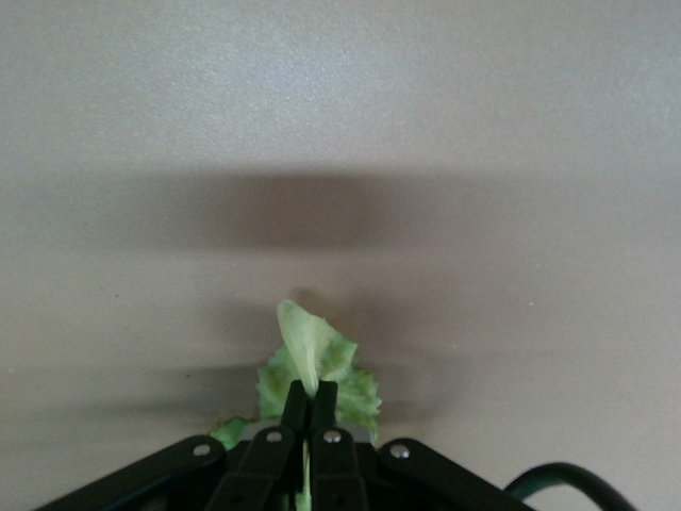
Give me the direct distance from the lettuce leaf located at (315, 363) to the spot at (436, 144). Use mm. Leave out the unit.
94
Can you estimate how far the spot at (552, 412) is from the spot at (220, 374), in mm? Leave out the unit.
151
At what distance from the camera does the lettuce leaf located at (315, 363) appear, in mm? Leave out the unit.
157
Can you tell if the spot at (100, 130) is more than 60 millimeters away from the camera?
Yes.
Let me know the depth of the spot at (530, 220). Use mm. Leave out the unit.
164
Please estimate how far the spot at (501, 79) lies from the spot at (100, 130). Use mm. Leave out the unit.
143
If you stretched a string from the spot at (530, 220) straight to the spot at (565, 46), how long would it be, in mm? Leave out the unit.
64
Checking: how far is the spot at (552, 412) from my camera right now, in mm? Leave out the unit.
190
